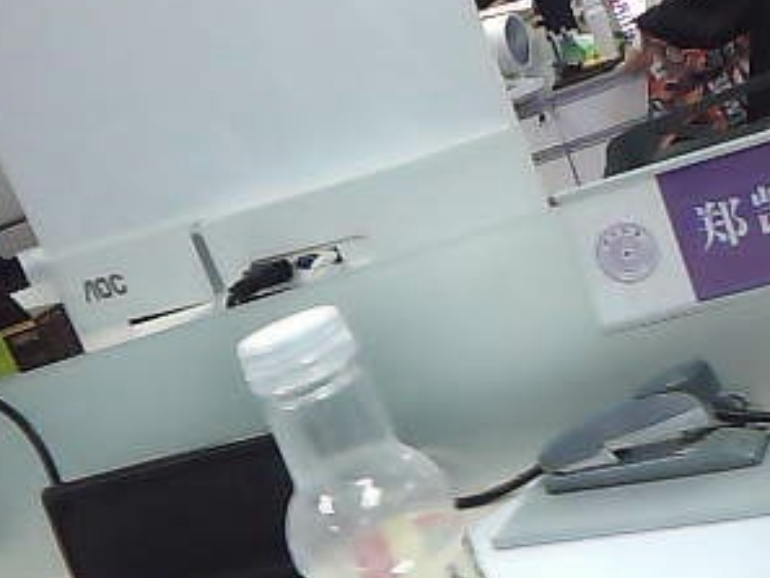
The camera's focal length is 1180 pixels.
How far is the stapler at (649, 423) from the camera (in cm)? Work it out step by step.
Actual size ≈ 5.5 cm
Edge pixels: (644, 383), (658, 478)
Apparent size = sqrt((658 - 644)^2 + (478 - 383)^2) = 96 px
Depth = focal length * actual size / apparent size = 1180 * 5.5 / 96 = 67.6 cm
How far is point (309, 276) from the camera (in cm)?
92.6
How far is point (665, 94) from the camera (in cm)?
308.6
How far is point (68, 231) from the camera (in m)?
1.074
